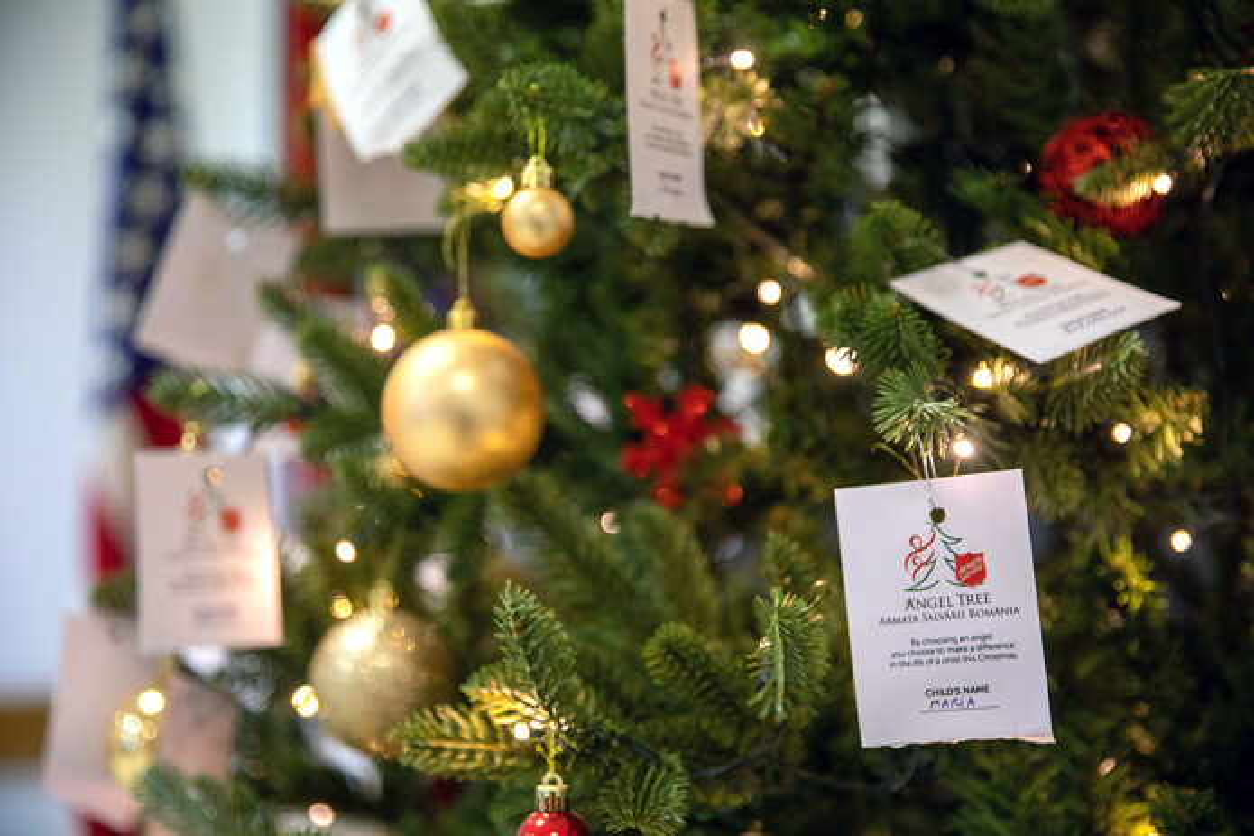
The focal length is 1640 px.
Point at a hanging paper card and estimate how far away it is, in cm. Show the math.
Pixel: (1031, 298)
Edge pixels: (890, 284), (1179, 306)
Apparent size = √((1179 − 890)² + (306 − 284)²) = 290 px
Real size ≈ 10.3 cm
Distance from the camera = focal length × real size ÷ apparent size = 1640 × 10.3 ÷ 290 = 58.2 cm
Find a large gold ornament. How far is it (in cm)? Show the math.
Pixel: (462, 407)
Edge pixels: (459, 300), (464, 490)
Apparent size = √((464 − 459)² + (490 − 300)²) = 190 px
Real size ≈ 7.6 cm
Distance from the camera = focal length × real size ÷ apparent size = 1640 × 7.6 ÷ 190 = 65.6 cm
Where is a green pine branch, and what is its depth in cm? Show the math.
Pixel: (224, 398)
Edge pixels: (148, 389), (307, 410)
Apparent size = √((307 − 148)² + (410 − 389)²) = 160 px
Real size ≈ 7.5 cm
Distance from the camera = focal length × real size ÷ apparent size = 1640 × 7.5 ÷ 160 = 76.9 cm
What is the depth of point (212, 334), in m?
0.857
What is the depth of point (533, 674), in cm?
54.0
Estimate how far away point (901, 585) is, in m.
0.537
